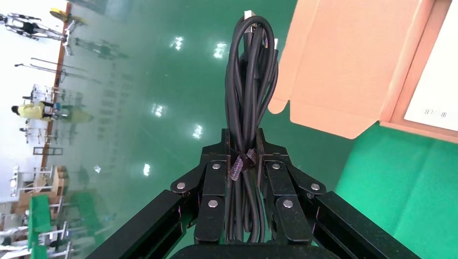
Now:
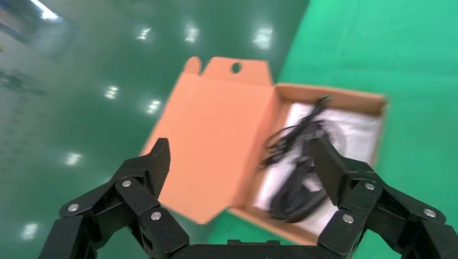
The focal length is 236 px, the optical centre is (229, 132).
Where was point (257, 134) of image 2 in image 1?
[411, 43]
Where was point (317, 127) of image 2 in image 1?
out of view
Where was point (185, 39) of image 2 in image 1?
out of view
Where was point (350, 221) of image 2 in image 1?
on the gripper
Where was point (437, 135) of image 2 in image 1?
out of view
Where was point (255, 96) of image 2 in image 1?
[408, 0]
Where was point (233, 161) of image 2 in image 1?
[383, 76]
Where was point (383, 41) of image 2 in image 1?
out of view
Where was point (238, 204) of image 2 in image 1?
[389, 117]
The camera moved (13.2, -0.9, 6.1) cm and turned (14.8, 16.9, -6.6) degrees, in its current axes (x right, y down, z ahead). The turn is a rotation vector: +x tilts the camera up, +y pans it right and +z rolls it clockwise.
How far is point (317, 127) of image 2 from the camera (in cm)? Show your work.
Same point in image 1: out of view, so can't triangulate
Depth by eye ≈ 39.3 cm
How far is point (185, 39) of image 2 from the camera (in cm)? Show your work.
Same point in image 1: out of view, so can't triangulate
Depth by eye ≈ 62.8 cm
